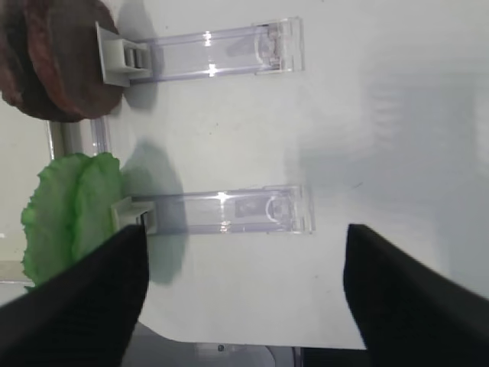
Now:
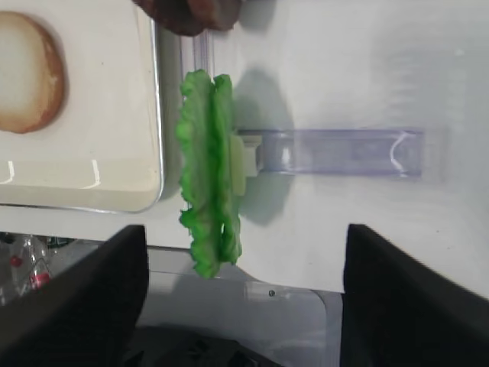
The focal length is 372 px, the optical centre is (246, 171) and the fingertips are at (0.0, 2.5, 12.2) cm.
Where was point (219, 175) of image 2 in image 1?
[73, 249]
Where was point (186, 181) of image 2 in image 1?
[27, 260]
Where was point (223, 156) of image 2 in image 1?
[78, 231]
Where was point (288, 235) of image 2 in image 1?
[189, 293]
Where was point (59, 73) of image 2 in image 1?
out of view
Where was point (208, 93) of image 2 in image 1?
[76, 174]
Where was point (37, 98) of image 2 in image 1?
out of view
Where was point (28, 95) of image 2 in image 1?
out of view
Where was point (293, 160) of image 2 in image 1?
[185, 221]
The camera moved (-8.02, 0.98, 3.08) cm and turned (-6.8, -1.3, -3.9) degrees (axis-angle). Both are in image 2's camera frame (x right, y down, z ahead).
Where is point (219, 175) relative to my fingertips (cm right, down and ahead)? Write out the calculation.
Match in image 1: (73, 249)
Lens distortion: small
Without the rotation = (73, 249) rotated by (6.8, 1.3, 3.9) degrees = (82, 192)
Parallax in x = 82 - 219 = -137 px
Pixels from centre = 82 - 246 = -164 px
Depth = (focal length · move right - pixels from centre · move ahead) / parallax = (372 · (-8.02) - (-164) · 3.08) / (-137) = (-2983.44 - (-505.12)) / (-137) = -2478.32 / (-137) = 18.1 cm
Right of the camera = (x - centre x) · depth / focal length = (219 - 246) · 18.1 / 372 = -1.3 cm
Down from the camera = (y - centre y) · depth / focal length = (175 - 171) · 18.1 / 372 = 0.2 cm
Offset = (right, down, depth) - fingertips = (-1.3, 0.2, 18.1) - (0.0, 2.5, 12.2) = (-1.3, -2.3, 5.9) cm
Between the fingers? no
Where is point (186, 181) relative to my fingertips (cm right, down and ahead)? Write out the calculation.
Match in image 1: (27, 260)
Lens distortion: small
Without the rotation = (27, 260) rotated by (6.8, 1.3, 3.9) degrees = (38, 199)
Parallax in x = 38 - 186 = -148 px
Pixels from centre = 38 - 246 = -208 px
Depth = (focal length · move right - pixels from centre · move ahead) / parallax = (372 · (-8.02) - (-208) · 3.08) / (-148) = (-2983.44 - (-640.64)) / (-148) = -2342.8 / (-148) = 15.8 cm
Right of the camera = (x - centre x) · depth / focal length = (186 - 246) · 15.8 / 372 = -2.5 cm
Down from the camera = (y - centre y) · depth / focal length = (181 - 171) · 15.8 / 372 = 0.4 cm
Offset = (right, down, depth) - fingertips = (-2.5, 0.4, 15.8) - (0.0, 2.5, 12.2) = (-2.5, -2.1, 3.6) cm
Between the fingers? no
